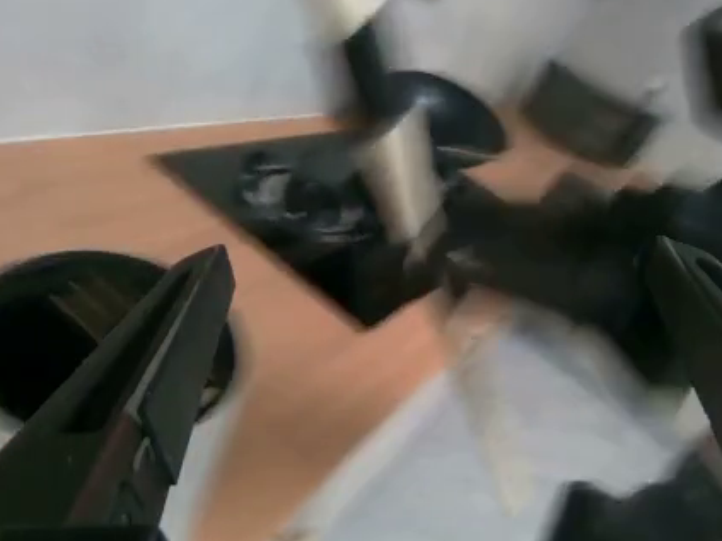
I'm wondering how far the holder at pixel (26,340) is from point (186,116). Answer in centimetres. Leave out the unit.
75.1

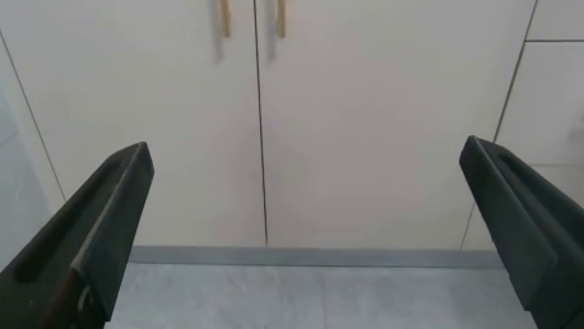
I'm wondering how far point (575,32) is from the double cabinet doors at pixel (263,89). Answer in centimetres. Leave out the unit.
48.2

